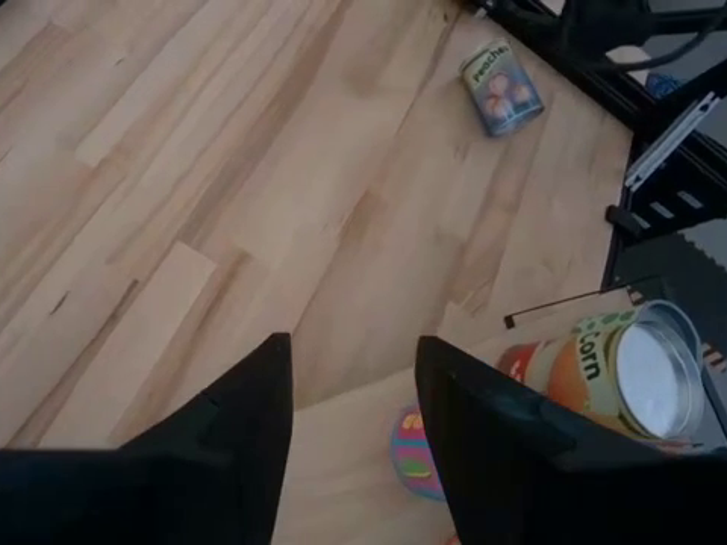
- the surface at 177,64 distance to camera: 48.9 centimetres.
- foreground pick, the surface at 199,312 vs the surface at 74,379: The surface at 74,379.
- the surface at 567,270 camera distance: 65.5 centimetres.
- point-to-point distance the surface at 567,270–the surface at 164,371: 50.5 centimetres.
- range to the surface at 164,371: 40.3 centimetres.
- camera-to-surface at 353,115 distance: 57.0 centimetres.
- distance camera to the surface at 720,336: 218.9 centimetres.
